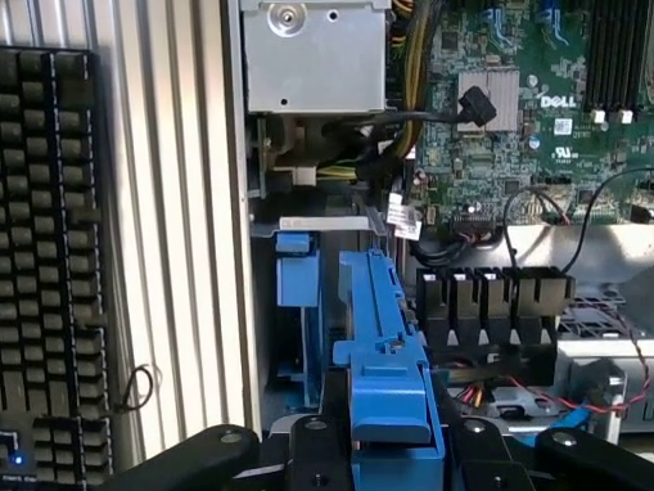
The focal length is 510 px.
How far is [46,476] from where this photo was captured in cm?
43.7

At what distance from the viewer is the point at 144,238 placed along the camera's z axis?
425 millimetres

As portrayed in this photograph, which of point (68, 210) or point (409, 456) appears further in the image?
point (68, 210)

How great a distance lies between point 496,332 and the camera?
330 mm

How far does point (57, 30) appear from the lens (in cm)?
38.6

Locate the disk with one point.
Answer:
(384, 359)

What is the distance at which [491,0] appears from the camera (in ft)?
1.149

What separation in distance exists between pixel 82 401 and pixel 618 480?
0.430m

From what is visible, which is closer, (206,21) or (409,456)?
(409,456)

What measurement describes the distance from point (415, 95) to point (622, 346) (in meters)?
0.216

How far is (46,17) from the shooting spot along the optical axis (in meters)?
0.385

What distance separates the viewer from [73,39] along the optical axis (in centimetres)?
38.7

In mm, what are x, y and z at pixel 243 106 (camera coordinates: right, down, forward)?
(-38, -64, 233)

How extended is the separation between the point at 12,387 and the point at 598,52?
0.528 m

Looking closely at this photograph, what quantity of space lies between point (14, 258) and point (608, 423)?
0.429 meters

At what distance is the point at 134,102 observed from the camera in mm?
398

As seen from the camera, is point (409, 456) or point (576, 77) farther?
point (576, 77)

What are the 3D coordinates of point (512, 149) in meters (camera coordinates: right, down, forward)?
(0.142, -0.073, 0.381)
